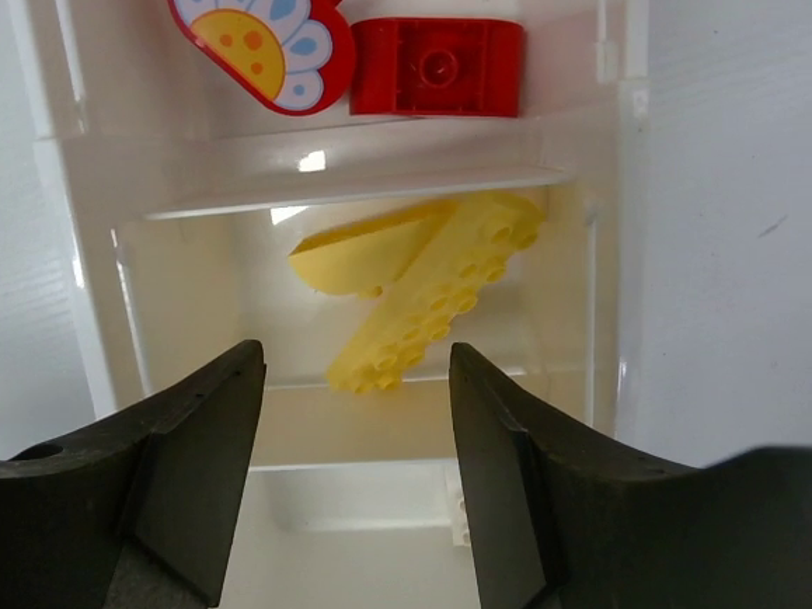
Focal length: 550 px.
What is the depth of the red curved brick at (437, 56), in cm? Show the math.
Physical size ≈ 3.1 cm
Opposite edges: (437, 115), (438, 18)
Apparent size = √((438 - 437)² + (115 - 18)²) = 97 px
Distance from the camera = focal length × physical size / apparent size = 550 × 3.1 / 97 = 17.6 cm
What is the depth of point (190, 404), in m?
0.097
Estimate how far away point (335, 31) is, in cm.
17.2
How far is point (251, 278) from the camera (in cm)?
23.1
